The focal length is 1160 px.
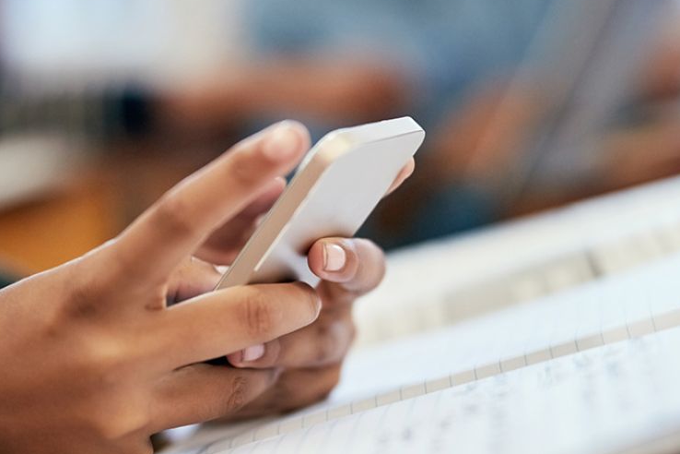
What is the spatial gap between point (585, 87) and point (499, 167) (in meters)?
0.13

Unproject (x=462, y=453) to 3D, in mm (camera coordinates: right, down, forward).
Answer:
(32, 59, 303)

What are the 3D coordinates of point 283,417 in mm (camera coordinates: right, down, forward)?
(-22, 72, 439)

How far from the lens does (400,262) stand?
0.70m

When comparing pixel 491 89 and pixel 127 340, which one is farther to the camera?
pixel 491 89

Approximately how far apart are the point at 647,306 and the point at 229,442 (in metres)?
0.16

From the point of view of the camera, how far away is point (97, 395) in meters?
0.36

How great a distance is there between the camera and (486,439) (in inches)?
12.2

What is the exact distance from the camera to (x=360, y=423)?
0.38m

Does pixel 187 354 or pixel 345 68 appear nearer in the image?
pixel 187 354

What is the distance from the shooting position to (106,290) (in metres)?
0.34

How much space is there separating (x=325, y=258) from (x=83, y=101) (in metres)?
1.14

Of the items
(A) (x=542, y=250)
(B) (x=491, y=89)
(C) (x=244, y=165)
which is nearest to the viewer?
(C) (x=244, y=165)

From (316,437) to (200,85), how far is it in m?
1.35

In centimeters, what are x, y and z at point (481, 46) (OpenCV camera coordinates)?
(25, -31, 204)

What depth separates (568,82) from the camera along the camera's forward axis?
4.10 ft

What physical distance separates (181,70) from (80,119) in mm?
1774

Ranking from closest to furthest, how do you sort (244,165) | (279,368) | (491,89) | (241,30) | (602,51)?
(244,165)
(279,368)
(602,51)
(491,89)
(241,30)

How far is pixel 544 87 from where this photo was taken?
132cm

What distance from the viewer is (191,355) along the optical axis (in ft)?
1.20

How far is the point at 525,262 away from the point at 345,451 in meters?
0.26

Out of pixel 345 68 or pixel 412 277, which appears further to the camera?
pixel 345 68

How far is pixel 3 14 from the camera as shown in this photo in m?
3.11
